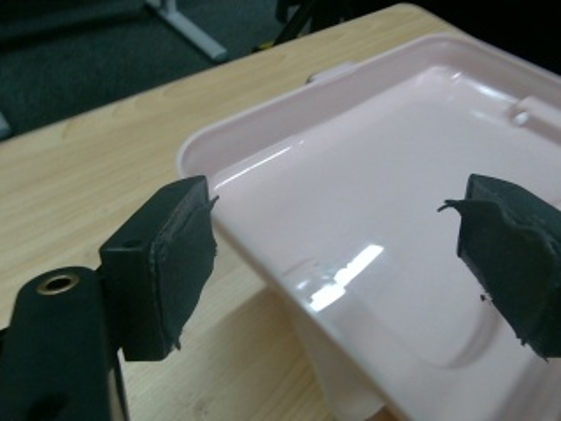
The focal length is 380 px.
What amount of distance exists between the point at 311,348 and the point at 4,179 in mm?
237

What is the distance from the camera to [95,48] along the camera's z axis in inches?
58.96

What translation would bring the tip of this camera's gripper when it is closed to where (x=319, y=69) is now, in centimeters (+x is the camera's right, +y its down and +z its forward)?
(2.8, -14.5, 29.3)

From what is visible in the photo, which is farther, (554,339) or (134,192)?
(134,192)

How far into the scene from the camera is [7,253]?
0.243 meters

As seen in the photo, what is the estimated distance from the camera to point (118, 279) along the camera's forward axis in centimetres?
7.5

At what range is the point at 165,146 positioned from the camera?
1.018 ft

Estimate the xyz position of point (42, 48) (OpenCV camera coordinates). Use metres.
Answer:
(-0.871, -0.598, 1.471)

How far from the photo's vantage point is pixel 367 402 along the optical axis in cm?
20.3

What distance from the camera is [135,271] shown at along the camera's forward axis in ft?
0.241

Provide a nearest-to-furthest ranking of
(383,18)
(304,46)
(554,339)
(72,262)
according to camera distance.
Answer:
(554,339) → (72,262) → (304,46) → (383,18)

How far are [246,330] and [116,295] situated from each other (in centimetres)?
15.8

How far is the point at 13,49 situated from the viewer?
1445 millimetres

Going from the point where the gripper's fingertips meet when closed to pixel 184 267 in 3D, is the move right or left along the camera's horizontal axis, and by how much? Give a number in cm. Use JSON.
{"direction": "left", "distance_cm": 3.5}

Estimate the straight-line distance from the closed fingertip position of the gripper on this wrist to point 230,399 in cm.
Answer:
14.6

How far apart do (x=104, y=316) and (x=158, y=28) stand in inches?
70.95

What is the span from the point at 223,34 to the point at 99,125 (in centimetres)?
148.3

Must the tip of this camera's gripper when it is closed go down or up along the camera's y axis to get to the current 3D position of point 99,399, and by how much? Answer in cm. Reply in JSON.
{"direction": "down", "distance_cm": 2.8}

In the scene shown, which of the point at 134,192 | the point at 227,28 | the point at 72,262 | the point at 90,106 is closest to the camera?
the point at 72,262

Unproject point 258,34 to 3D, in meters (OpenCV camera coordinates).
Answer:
(-0.092, -0.763, 1.656)

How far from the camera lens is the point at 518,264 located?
0.078 metres

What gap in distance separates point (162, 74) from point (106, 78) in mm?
190

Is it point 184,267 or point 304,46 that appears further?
point 304,46

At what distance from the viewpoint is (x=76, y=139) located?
306 millimetres

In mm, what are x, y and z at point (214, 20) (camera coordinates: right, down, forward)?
(-285, -834, 1691)

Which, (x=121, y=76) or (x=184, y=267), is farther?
(x=121, y=76)

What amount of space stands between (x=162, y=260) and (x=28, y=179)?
10.03 inches
